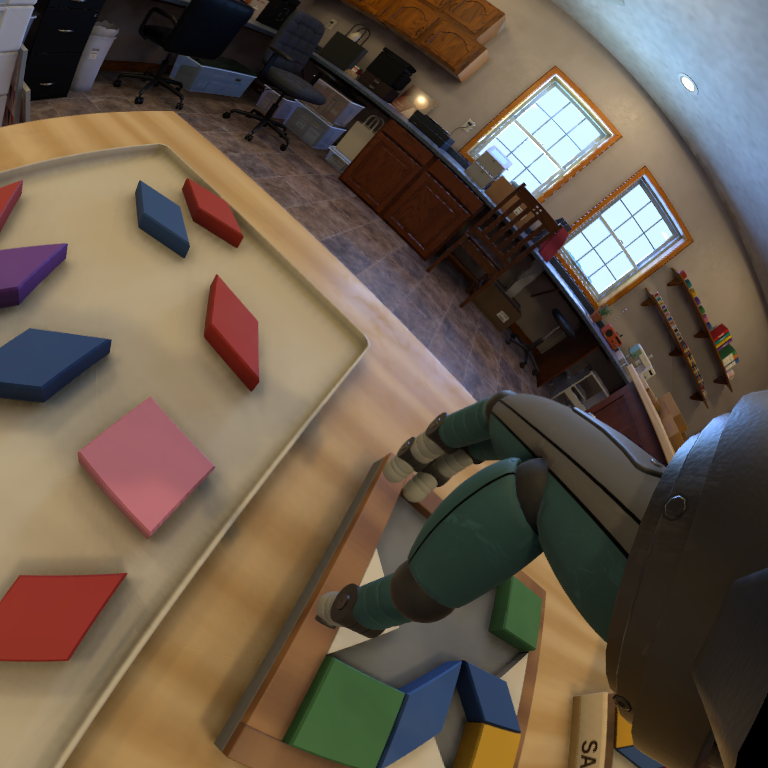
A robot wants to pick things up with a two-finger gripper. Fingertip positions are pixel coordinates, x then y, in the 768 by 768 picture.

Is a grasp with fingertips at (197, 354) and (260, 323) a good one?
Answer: Yes

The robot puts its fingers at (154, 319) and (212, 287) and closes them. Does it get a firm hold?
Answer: No

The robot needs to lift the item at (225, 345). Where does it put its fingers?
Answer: [[186, 357], [258, 310]]

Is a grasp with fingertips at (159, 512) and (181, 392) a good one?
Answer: No

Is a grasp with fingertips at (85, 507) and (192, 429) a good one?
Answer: Yes

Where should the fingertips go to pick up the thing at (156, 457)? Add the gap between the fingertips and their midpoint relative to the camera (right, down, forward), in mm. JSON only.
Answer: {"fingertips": [[100, 416], [195, 521]], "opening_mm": 74, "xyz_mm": [-120, 43, 154]}

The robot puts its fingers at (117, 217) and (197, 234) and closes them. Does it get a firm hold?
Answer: Yes

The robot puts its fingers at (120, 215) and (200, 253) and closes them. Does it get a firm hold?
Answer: Yes

